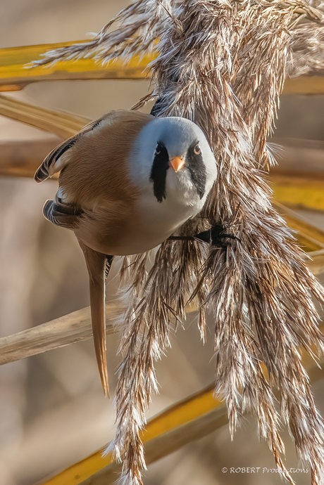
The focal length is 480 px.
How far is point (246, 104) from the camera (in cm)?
20.5
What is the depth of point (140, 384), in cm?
20.0
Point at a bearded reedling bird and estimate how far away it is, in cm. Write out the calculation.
Location: (125, 192)
Edges: (104, 391), (159, 119)
Size in the image = sqrt((159 - 104)^2 + (391 - 119)^2) = 278 px
Real size: about 9.8 cm
Depth = focal length * real size / size in the image = 480 * 9.8 / 278 = 16.9 cm
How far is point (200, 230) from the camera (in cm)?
18.6
